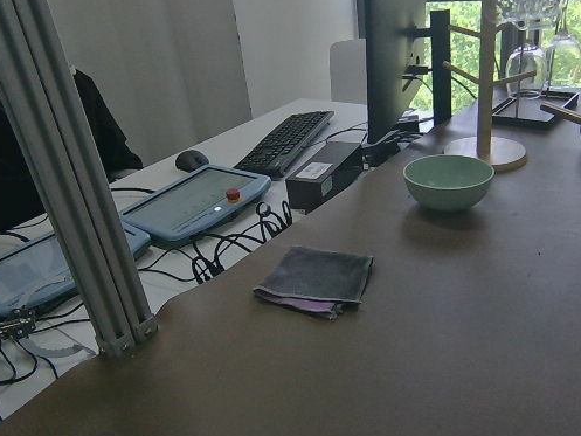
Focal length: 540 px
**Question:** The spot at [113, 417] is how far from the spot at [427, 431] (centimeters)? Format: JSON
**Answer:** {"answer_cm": 33.1}

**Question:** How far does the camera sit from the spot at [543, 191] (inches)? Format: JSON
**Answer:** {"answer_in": 40.9}

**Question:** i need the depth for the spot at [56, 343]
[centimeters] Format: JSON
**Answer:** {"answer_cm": 87.4}

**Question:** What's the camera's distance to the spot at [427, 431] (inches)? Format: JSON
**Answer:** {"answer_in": 20.6}

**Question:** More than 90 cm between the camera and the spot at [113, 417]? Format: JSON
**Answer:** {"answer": false}

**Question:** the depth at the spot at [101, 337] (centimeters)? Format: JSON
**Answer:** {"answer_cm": 65.8}

